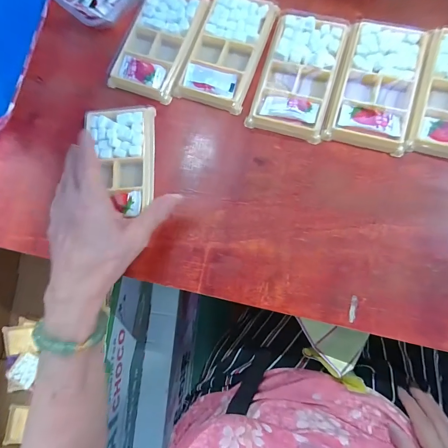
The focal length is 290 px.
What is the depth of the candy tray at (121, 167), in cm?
31.3
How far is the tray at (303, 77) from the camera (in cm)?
30.6
